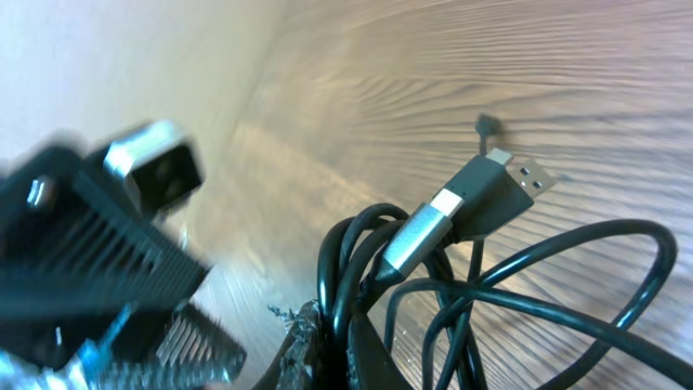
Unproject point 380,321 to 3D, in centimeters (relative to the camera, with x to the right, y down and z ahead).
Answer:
(3.0, 10.5, 28.8)

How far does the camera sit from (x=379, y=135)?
1.244 ft

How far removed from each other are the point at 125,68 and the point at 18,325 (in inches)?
28.87

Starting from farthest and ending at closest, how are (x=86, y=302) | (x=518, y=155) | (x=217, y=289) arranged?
(x=217, y=289) > (x=518, y=155) > (x=86, y=302)

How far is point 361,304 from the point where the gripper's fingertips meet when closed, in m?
0.010

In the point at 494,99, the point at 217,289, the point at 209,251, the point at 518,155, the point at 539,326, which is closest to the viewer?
the point at 539,326

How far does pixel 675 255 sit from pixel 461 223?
135 mm

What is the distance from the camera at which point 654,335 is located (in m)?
0.159

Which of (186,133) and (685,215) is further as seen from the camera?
(186,133)

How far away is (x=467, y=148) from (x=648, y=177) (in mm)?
119

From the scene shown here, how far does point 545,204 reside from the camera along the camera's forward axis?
218 millimetres

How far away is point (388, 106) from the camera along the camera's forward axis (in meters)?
0.385

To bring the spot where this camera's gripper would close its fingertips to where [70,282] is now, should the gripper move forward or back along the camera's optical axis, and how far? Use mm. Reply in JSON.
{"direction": "forward", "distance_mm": 19}

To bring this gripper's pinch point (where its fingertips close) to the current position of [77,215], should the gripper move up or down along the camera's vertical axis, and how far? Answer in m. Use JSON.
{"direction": "up", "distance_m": 0.027}

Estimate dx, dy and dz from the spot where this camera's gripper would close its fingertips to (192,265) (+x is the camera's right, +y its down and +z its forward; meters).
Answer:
(-0.054, -0.009, 0.031)

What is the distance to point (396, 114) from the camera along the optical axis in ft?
1.207

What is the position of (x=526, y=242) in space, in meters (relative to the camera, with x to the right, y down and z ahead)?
(0.114, 0.031, 0.218)

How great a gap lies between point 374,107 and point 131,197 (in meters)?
0.310

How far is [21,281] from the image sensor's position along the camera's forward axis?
4.30 inches

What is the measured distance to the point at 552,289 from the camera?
0.650ft

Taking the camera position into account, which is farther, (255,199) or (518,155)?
(255,199)

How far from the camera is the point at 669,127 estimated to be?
182 mm

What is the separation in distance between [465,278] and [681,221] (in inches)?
4.65

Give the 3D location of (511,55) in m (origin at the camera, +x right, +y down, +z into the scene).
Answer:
(0.134, -0.109, 0.278)

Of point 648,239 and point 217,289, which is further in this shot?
point 217,289

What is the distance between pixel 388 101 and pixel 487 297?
30.5 centimetres

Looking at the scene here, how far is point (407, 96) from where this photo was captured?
1.193ft
